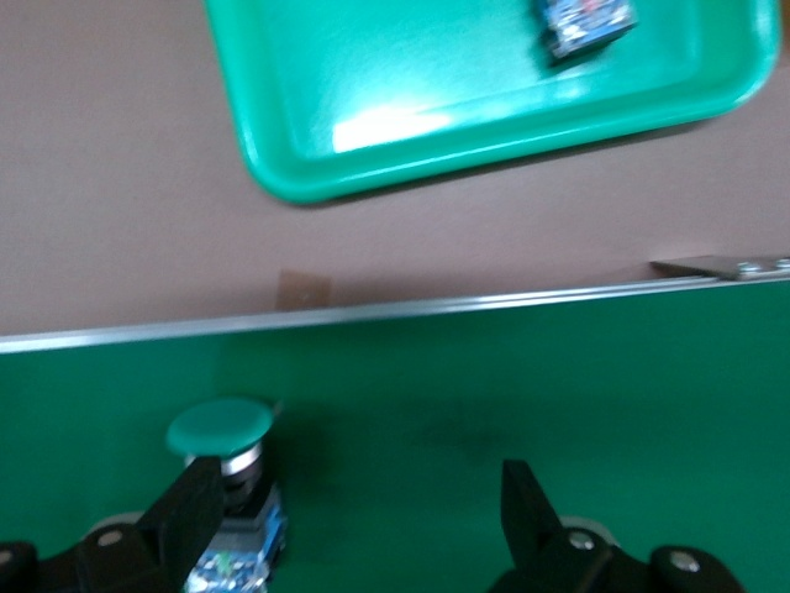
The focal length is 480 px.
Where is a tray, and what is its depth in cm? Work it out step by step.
Location: (354, 95)
Opposite edges: (230, 101), (742, 101)
Apparent size = 742 - 230 = 512 px
True size ≈ 24.1 cm
Distance from the camera = focal length * true size / apparent size = 480 * 24.1 / 512 = 22.6 cm
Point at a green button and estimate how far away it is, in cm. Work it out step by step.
Location: (220, 426)
Opposite edges: (169, 427), (268, 427)
Apparent size = 268 - 169 = 99 px
True size ≈ 4.0 cm
Distance from the camera = focal length * true size / apparent size = 480 * 4.0 / 99 = 19.4 cm
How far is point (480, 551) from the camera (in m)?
0.210
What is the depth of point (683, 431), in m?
0.200
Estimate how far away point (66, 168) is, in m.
0.260
